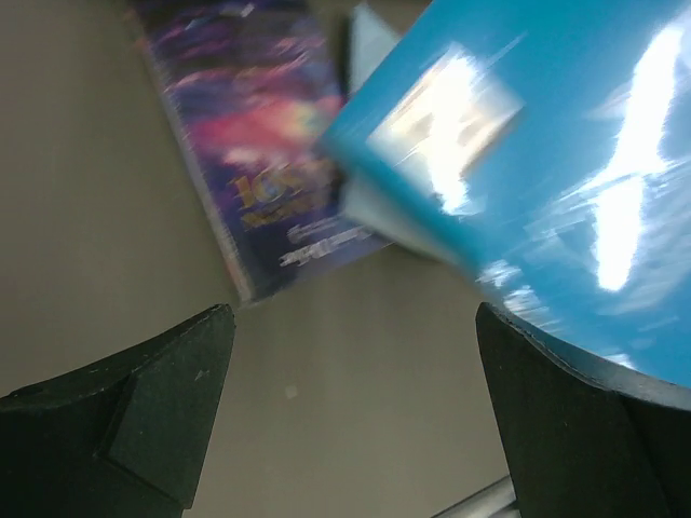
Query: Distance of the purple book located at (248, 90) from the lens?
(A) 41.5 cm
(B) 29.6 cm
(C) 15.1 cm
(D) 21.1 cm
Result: B
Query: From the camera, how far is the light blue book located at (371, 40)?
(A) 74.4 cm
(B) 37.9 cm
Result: B
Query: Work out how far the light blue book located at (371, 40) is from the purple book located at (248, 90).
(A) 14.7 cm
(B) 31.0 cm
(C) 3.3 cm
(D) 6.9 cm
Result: A
